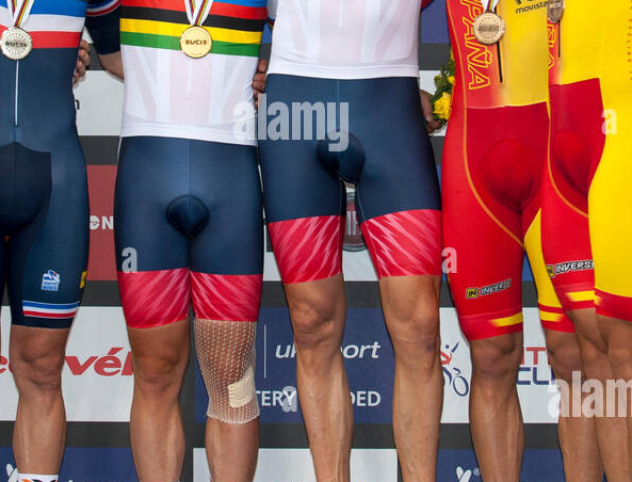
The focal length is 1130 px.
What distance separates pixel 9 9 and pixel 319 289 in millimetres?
1246

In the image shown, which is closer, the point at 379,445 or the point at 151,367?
the point at 151,367

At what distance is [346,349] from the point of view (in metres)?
4.18

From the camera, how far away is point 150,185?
337 cm

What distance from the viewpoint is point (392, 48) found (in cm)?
338

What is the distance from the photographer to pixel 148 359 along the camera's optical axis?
3426 mm

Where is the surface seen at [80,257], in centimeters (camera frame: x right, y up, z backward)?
(-71, -5, -341)

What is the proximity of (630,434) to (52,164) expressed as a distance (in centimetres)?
181

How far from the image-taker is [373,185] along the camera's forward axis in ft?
11.0

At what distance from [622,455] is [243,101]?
151 cm

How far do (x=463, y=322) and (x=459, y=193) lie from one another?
1.28 feet

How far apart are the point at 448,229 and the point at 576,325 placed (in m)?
0.46

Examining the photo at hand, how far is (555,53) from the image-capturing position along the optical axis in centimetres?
317

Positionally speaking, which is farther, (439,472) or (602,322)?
(439,472)

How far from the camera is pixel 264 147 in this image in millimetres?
3422

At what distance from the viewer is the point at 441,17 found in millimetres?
4164

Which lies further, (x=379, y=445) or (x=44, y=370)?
(x=379, y=445)

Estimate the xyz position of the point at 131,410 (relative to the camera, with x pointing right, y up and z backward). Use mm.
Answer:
(-590, -538, -3648)

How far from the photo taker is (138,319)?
3398mm

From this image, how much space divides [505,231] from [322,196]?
55 centimetres

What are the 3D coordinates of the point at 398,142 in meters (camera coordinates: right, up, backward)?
(0.24, 0.29, -3.36)
